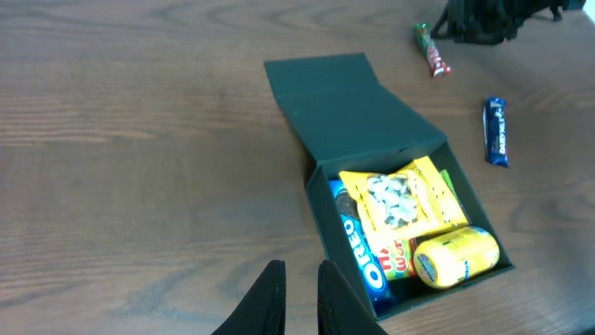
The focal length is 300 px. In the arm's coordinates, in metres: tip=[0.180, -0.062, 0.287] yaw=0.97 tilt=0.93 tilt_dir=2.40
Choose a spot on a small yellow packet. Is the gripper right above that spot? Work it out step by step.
Small yellow packet: at (407, 201)
Where the gripper would land: (247, 306)
Error right in the picture ~ 0.199 m
Error up in the picture ~ 0.130 m
Picture right, in the arm's axes = (cos(yaw), sin(yaw)) = (cos(0.97), sin(0.97)) = (0.565, 0.825)
Picture up, in the arm's axes = (-sin(yaw), cos(yaw)) = (-0.825, 0.565)
Move = error right * picture right + error up * picture up = 0.199 * (0.565, 0.825) + 0.130 * (-0.825, 0.565) = (0.005, 0.238) m
New position = tip + move = (0.180, -0.062) + (0.005, 0.238) = (0.185, 0.176) m
Distance to move = sqrt(0.005**2 + 0.238**2) = 0.238 m
Lined up (within 0.02 m)? 0.238 >= 0.02, so no
